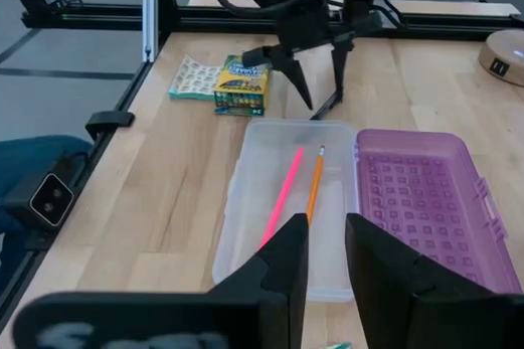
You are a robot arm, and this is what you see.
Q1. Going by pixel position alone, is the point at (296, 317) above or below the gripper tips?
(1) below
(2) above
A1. (1)

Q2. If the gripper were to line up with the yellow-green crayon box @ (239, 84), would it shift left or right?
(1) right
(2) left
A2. (2)

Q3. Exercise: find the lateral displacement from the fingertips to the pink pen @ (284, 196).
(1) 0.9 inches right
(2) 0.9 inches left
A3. (2)

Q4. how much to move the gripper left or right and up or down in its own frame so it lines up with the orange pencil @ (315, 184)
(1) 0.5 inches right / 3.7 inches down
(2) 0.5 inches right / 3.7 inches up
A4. (1)

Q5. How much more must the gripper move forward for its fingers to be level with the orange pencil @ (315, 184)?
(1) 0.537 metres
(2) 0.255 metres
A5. (2)

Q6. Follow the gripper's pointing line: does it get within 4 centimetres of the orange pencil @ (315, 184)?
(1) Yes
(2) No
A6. (2)

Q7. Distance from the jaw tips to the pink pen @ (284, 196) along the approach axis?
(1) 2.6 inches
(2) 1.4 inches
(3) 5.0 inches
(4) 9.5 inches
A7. (4)

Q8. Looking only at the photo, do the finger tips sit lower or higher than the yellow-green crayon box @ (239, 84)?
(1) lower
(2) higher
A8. (1)

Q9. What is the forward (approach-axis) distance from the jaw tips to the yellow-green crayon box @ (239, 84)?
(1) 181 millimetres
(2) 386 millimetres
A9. (2)

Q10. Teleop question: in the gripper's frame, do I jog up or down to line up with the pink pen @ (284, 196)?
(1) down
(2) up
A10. (1)

